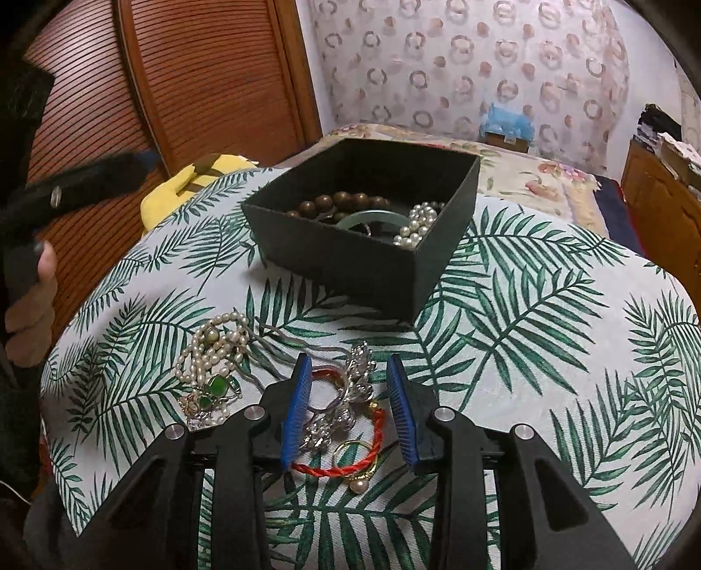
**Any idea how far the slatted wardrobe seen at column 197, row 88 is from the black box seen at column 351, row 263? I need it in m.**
1.009 metres

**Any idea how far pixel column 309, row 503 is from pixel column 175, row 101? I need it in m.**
1.043 metres

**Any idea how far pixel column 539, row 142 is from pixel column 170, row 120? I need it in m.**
2.095 metres

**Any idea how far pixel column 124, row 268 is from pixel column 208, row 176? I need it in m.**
0.434 metres

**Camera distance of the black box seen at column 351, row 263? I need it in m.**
0.141 metres

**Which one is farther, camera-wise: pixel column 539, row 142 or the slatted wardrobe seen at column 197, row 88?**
Pixel column 539, row 142

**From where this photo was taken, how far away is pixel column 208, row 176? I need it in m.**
0.593 metres

